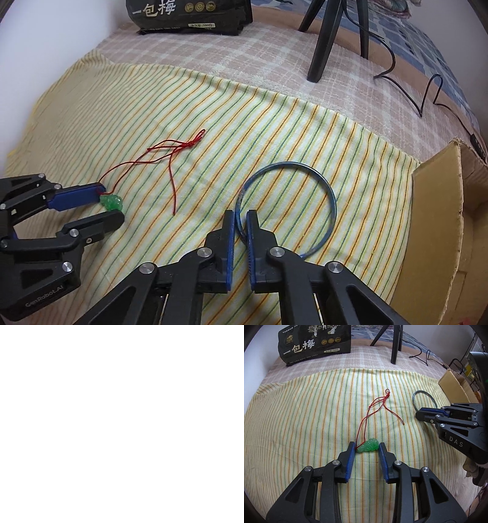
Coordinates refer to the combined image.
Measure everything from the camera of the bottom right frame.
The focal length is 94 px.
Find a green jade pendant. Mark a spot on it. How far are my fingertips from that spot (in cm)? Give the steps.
Where the fingertips would meet: at (366, 445), depth ≈ 13.1 cm
Green jade pendant: at (368, 446), depth ≈ 11.7 cm
Forward = object depth - fingertip depth = 11.7 - 13.1 = -1.4 cm
Right of the fingertips ≈ 0.3 cm
Down from the fingertips ≈ -0.2 cm
Straight-line distance = sqrt(forward^2 + right^2 + down^2) = sqrt((-1.4)^2 + 0.3^2 + (-0.2)^2) = 1.4 cm
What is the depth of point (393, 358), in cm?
22.0
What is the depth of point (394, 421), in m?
0.14
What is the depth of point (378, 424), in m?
0.13
